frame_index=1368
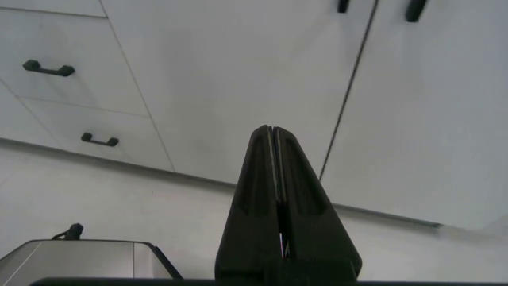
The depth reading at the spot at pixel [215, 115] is fifty-three centimetres.
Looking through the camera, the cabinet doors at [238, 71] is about forty-four centimetres away.
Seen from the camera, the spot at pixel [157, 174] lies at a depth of eighty-six centimetres.
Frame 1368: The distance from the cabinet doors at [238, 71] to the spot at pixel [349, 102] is twenty centimetres.
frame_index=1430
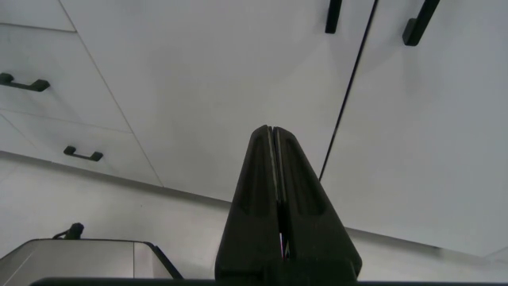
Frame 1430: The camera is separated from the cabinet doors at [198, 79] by thirty-nine centimetres.
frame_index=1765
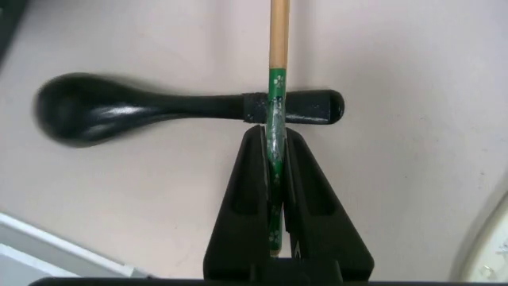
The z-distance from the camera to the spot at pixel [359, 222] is nineteen centimetres.
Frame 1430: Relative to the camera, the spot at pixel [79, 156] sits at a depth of sixty-five centimetres.
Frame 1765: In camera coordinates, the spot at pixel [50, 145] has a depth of eighteen centimetres.
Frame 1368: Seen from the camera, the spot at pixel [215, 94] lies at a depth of forty-nine centimetres.
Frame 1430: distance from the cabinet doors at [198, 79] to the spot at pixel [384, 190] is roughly forty-one centimetres
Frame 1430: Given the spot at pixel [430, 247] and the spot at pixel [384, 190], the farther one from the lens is the spot at pixel [430, 247].
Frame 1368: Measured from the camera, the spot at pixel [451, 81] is thirty-eight centimetres away.
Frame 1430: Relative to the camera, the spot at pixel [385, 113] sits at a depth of thirty-seven centimetres.
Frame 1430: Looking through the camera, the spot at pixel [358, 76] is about thirty-four centimetres away.
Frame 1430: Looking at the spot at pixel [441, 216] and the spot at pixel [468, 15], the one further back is the spot at pixel [441, 216].
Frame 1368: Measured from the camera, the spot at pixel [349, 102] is forty-five centimetres away.
